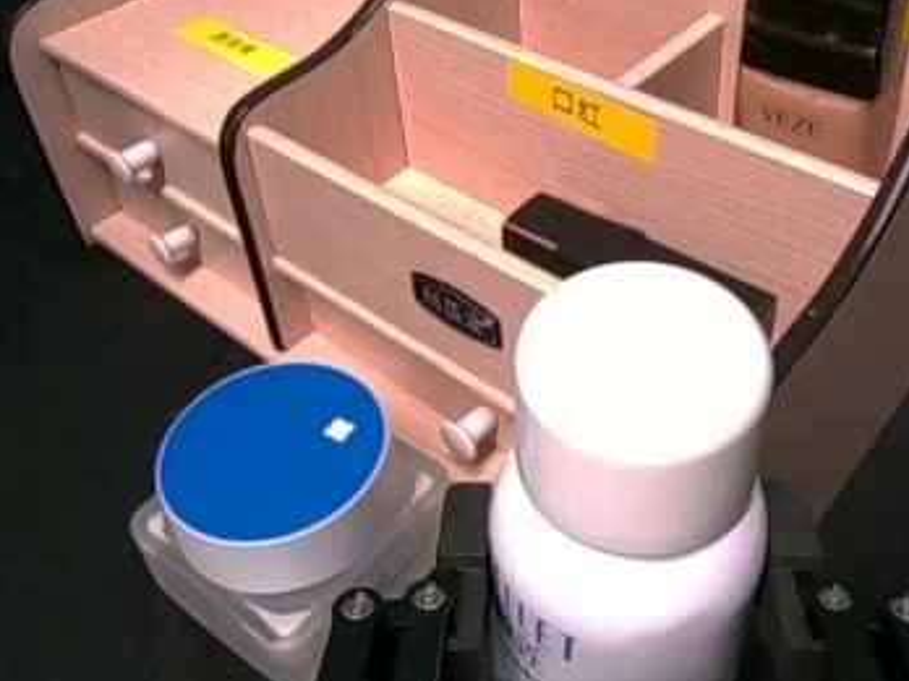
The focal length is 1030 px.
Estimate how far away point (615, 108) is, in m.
0.268
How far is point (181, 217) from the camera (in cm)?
34.8
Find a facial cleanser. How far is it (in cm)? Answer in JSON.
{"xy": [633, 494], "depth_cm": 12.3}
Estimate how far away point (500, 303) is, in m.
0.243
